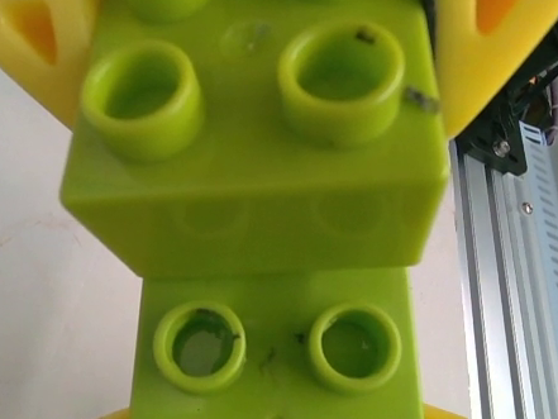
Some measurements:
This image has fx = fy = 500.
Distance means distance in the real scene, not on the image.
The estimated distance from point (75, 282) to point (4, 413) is five centimetres.
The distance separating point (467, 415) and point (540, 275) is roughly fifteen centimetres.
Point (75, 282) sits nineteen centimetres from the camera.
